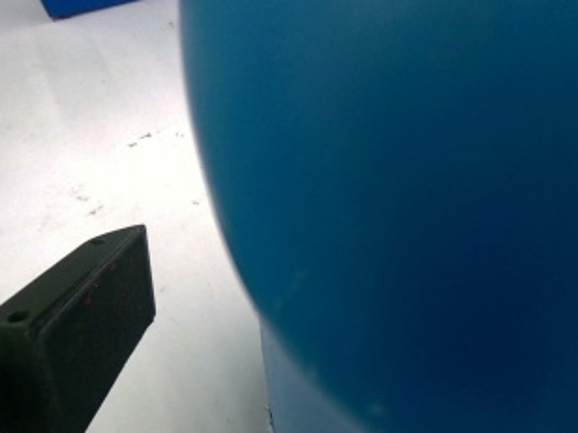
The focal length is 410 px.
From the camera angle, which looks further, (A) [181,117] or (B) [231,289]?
(A) [181,117]

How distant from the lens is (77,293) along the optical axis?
68 millimetres

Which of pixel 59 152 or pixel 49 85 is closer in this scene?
pixel 59 152

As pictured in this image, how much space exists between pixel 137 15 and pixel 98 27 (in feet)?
0.11

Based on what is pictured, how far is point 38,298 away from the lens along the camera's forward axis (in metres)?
0.07

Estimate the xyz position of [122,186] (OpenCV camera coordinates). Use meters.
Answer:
(-0.092, -0.017, 0.228)

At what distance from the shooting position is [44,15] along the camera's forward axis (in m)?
0.36

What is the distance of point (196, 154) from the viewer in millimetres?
242

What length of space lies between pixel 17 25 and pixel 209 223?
28.4cm

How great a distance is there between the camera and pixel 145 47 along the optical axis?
0.32m

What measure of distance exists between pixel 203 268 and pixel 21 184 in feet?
0.40

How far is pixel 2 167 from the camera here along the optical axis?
0.24 m

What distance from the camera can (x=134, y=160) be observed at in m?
0.24

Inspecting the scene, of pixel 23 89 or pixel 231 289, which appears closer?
pixel 231 289

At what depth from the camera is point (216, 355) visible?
16.8 centimetres

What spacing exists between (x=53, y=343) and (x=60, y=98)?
26.9 centimetres

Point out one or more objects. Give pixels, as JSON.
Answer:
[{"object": "bottle", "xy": [470, 201]}]

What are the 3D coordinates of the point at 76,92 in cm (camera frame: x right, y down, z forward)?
(-14.6, -8.5, 28.4)
